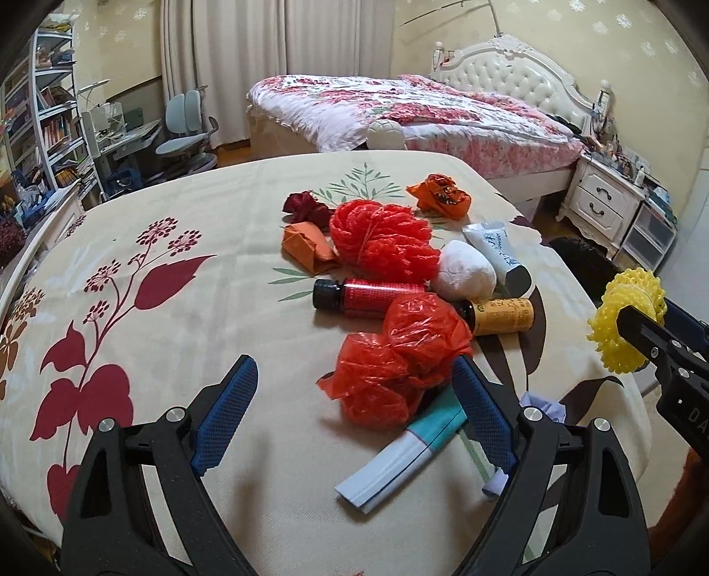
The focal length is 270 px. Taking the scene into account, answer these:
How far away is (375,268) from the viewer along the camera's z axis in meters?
0.174

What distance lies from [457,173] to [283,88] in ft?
5.094

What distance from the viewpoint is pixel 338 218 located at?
0.608 ft

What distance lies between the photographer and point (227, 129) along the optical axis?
2.212 metres

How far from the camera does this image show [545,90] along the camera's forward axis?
134.7 centimetres

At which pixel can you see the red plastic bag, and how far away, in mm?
(399, 355), 117 mm

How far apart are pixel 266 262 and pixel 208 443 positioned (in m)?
0.163

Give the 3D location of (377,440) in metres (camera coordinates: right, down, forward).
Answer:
(0.011, 0.077, 0.121)

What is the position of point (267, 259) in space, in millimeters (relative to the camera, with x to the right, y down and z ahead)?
(-71, -22, 212)

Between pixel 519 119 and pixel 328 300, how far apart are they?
149.6 centimetres

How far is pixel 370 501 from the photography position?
0.091 metres

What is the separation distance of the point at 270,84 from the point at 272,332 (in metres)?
1.888

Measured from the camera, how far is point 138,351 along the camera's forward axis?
146mm

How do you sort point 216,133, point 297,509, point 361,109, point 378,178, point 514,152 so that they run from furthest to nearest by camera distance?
point 216,133 → point 514,152 → point 361,109 → point 378,178 → point 297,509

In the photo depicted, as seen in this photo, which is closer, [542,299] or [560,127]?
[542,299]

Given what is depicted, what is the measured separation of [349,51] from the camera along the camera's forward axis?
2.153 metres

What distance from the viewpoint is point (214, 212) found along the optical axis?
0.886ft

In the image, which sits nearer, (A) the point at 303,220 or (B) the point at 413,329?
(B) the point at 413,329
